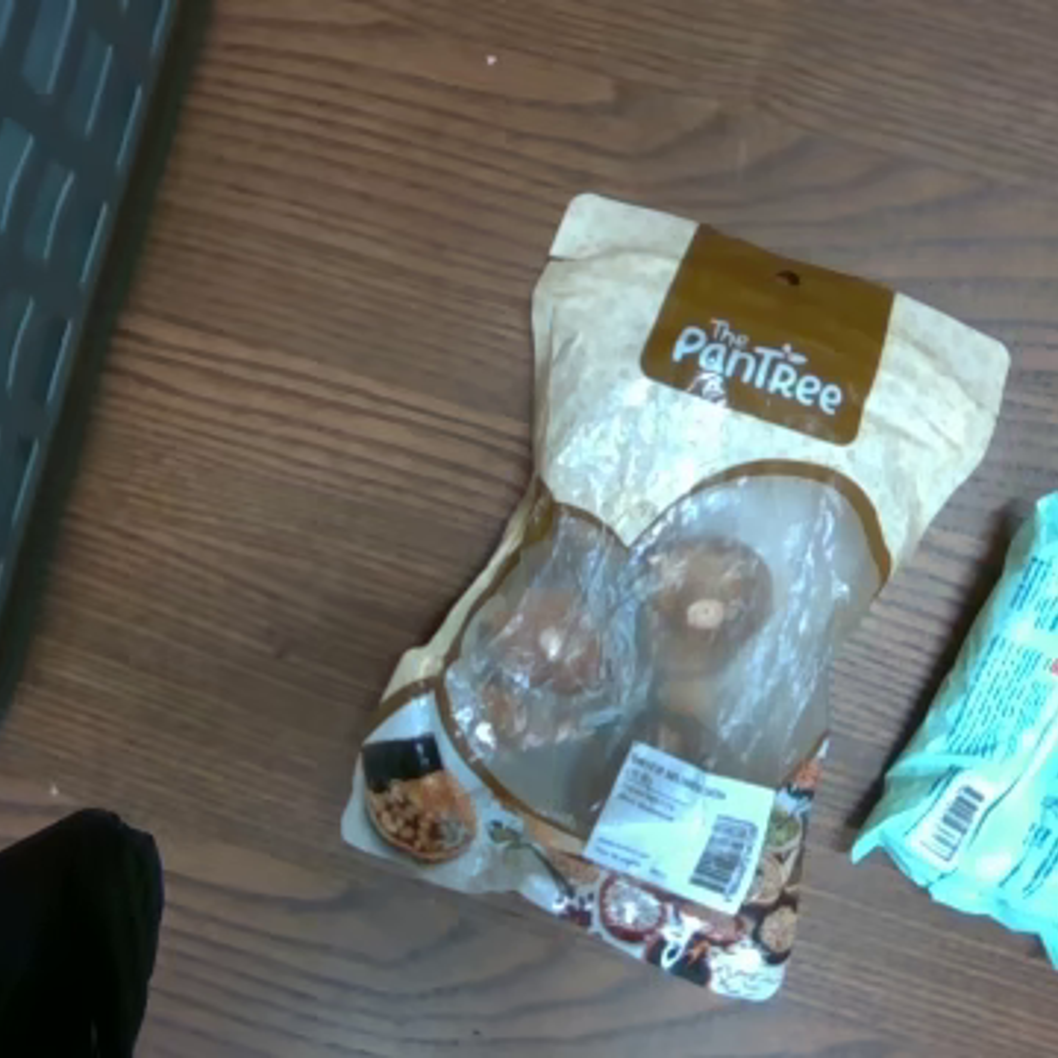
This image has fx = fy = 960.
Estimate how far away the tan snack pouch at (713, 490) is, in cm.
30.1
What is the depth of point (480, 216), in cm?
32.3
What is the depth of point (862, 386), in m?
0.29
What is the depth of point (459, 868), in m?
0.29
